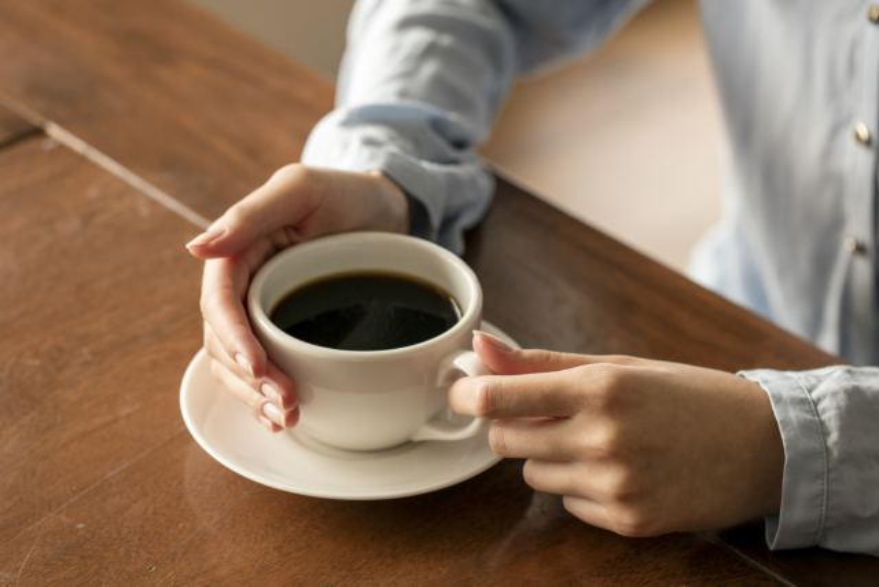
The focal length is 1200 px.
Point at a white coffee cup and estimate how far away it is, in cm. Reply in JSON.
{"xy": [374, 375], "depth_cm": 48.5}
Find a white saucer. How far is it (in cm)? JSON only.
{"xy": [315, 457], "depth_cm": 51.4}
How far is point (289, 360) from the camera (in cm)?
49.4
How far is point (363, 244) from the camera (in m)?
0.549
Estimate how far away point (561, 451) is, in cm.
49.1
